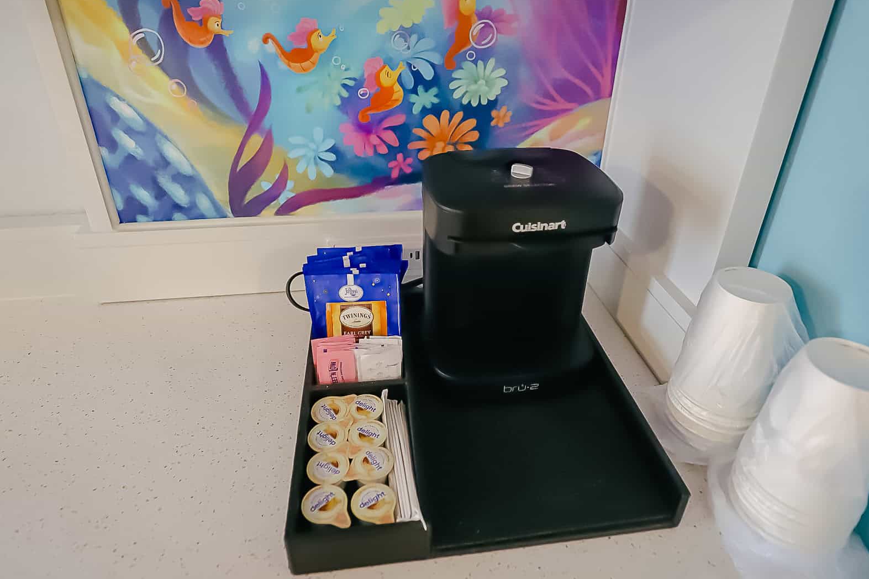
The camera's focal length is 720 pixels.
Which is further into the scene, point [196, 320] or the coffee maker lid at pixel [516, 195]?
Point [196, 320].

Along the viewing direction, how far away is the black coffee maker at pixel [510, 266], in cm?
61.5cm.

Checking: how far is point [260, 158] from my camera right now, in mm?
741mm.

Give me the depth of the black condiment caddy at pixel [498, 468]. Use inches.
22.6in.

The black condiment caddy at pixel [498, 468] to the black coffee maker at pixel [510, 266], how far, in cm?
16.7cm.

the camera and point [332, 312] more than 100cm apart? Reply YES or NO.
NO.

